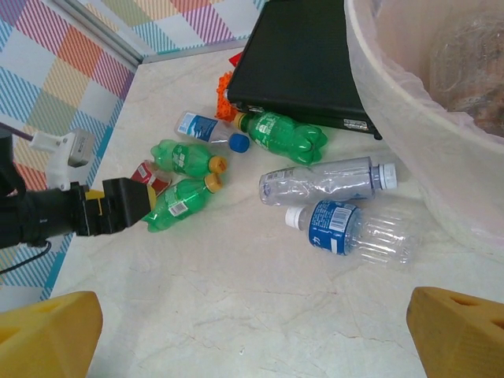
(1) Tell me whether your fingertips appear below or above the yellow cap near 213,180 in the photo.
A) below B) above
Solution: A
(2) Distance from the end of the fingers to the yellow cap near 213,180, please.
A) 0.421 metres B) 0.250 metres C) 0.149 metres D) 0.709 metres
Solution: A
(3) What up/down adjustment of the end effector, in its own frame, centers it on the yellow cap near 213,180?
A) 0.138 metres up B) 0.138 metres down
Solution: B
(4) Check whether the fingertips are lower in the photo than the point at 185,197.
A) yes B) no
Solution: A
